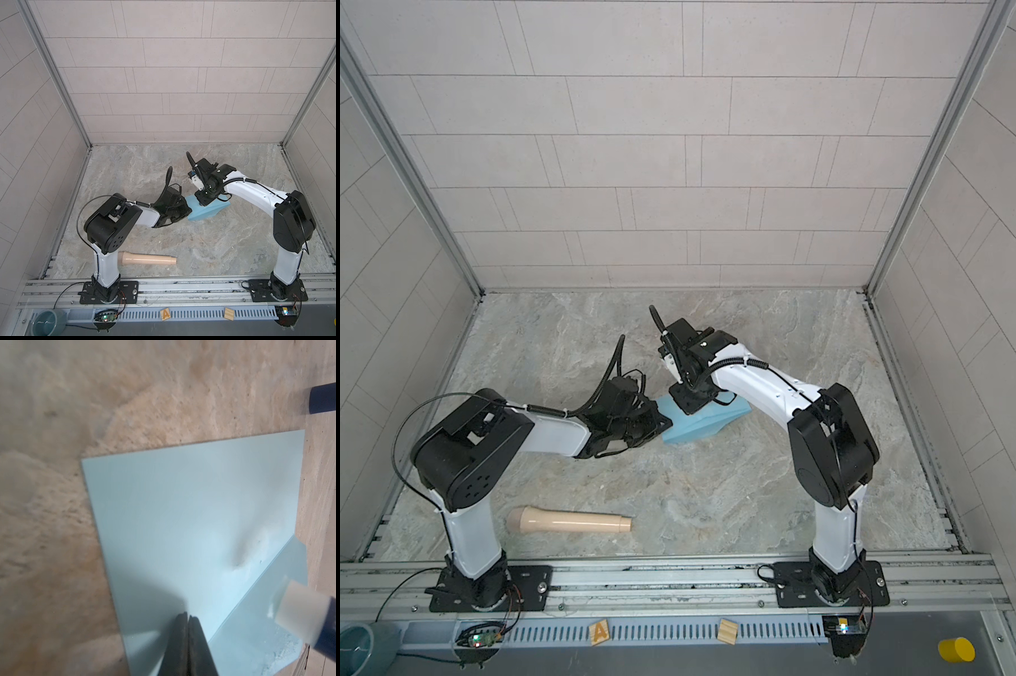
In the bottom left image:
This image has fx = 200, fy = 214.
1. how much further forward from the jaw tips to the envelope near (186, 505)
Roughly 0.018 m.
